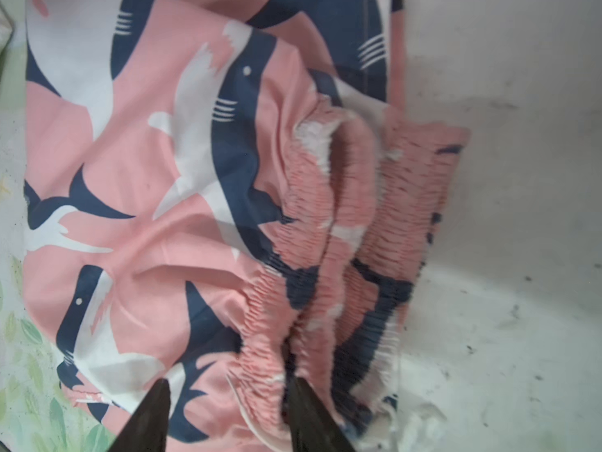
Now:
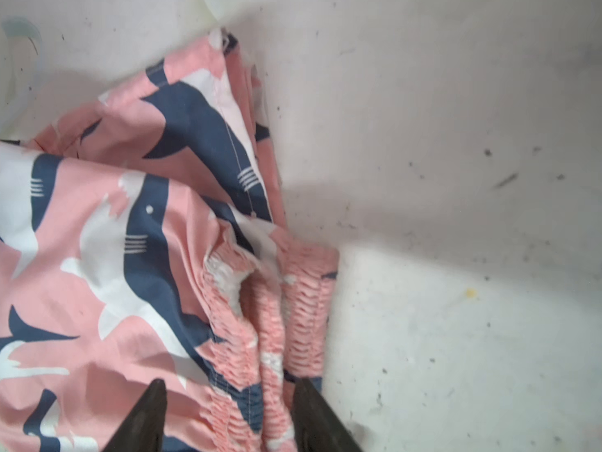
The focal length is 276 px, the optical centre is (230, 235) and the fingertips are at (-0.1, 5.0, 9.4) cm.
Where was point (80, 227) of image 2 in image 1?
[174, 76]
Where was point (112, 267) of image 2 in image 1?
[200, 129]
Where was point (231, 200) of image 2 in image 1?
[340, 78]
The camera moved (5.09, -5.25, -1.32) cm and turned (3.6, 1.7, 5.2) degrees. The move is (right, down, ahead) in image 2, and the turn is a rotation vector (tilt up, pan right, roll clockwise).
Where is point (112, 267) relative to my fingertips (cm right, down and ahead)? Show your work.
Same point in image 1: (200, 129)
Lens distortion: small
Without the rotation = (200, 129) rotated by (-3.6, -1.7, -5.2) degrees = (184, 151)
Disparity in y = 151 − 267 = -116 px
Pixels from centre = 151 − 235 = -84 px
Depth = (focal length × move down − pixels from centre × move ahead) ÷ disparity = (276 × (-5.25) − (-84) × (-1.32)) ÷ (-116) = (-1449 − 110.88) ÷ (-116) = -1559.88 ÷ (-116) = 13.4 cm
Right of the camera ≈ -5.7 cm
Down from the camera ≈ 1.4 cm
Offset = (right, down, depth) − fingertips = (-5.7, 1.4, 13.4) − (-0.1, 5.0, 9.4) = (-5.6, -3.6, 4.0) cm
Between the fingers? no
